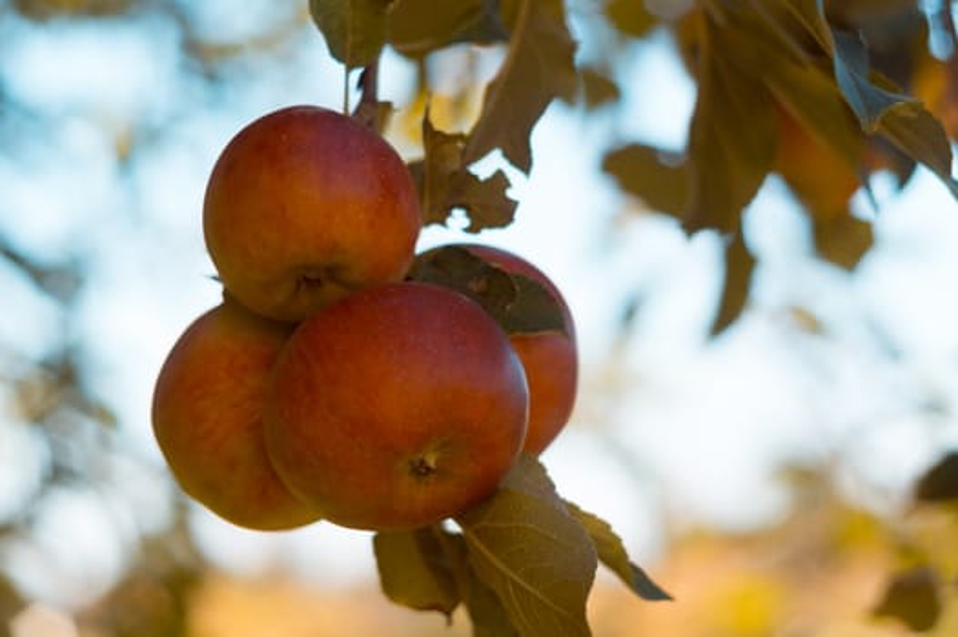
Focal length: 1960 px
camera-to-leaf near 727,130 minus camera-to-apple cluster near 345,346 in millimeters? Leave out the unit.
163
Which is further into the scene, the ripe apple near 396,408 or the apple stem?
apple stem
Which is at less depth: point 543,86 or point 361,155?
point 361,155
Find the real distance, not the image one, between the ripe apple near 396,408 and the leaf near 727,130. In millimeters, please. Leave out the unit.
218
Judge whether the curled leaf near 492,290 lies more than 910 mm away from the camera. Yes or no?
no
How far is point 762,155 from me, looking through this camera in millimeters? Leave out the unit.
677
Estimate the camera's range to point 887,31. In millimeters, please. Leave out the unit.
725
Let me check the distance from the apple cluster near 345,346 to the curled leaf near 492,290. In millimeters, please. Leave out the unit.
61
